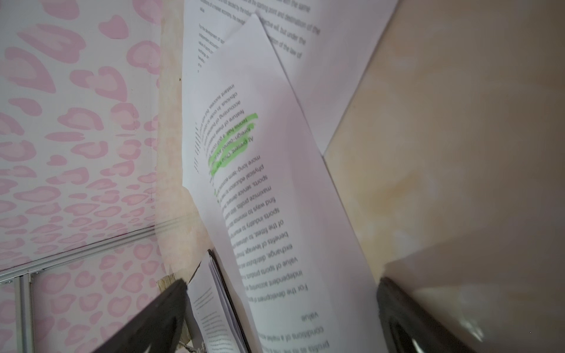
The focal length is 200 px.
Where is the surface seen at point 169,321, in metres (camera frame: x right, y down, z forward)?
(-0.045, 0.055, 0.080)

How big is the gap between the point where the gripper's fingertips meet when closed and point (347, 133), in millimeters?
78

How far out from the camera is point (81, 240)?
728 mm

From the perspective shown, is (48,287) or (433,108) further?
(48,287)

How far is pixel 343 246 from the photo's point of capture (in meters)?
0.11

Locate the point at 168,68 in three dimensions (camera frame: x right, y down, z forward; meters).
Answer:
(-0.173, -0.157, 0.304)

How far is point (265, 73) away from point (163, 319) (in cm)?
13.4

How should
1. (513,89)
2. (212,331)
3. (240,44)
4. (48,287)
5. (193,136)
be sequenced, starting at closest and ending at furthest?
1. (513,89)
2. (240,44)
3. (193,136)
4. (212,331)
5. (48,287)

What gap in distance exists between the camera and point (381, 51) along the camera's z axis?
7.9 centimetres

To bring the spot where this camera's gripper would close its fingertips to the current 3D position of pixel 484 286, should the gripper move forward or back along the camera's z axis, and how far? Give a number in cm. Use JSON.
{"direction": "back", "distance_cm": 2.6}

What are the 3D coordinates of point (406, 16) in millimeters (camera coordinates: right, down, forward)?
(46, -54, 71)

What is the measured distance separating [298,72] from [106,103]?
0.45 meters

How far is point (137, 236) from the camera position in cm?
87.3

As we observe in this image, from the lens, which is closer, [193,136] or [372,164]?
[372,164]

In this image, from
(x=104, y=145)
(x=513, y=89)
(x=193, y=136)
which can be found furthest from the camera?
(x=104, y=145)

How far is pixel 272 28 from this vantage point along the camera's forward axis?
0.12 meters

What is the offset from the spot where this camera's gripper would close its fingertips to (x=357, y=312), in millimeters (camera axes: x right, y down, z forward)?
(44, 21, 16)

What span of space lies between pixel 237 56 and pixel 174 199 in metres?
0.36

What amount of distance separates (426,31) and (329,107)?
4.4cm

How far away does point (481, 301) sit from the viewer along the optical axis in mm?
69

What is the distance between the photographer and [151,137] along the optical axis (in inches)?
19.69

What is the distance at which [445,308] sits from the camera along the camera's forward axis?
0.256 ft

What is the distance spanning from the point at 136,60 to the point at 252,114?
0.35 m

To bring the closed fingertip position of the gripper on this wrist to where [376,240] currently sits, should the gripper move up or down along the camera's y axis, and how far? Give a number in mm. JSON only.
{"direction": "up", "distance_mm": 22}

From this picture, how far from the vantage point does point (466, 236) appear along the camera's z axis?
0.07 meters

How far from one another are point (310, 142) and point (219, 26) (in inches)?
5.25

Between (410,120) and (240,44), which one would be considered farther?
(240,44)
